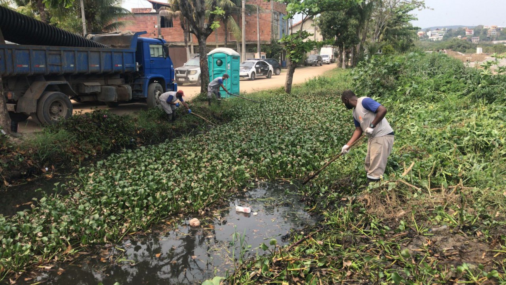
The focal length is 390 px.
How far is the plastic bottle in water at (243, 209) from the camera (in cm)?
571.9
